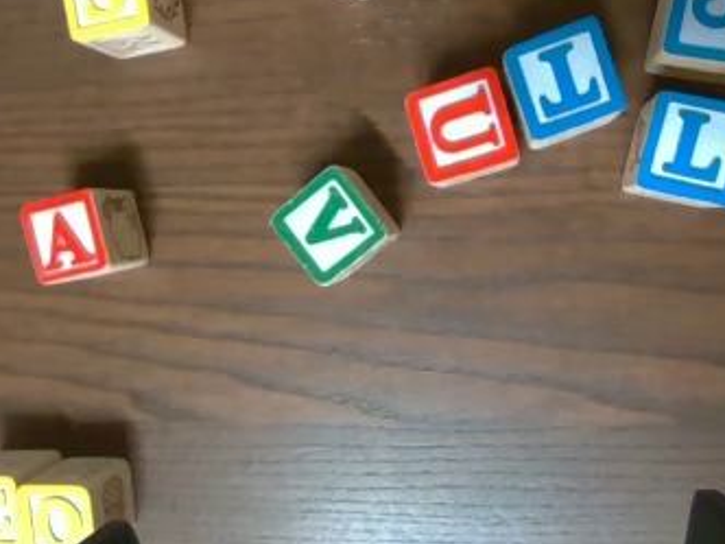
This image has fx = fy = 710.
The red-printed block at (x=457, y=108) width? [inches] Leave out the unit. 1.2
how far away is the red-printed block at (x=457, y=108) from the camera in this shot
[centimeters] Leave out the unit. 22.2
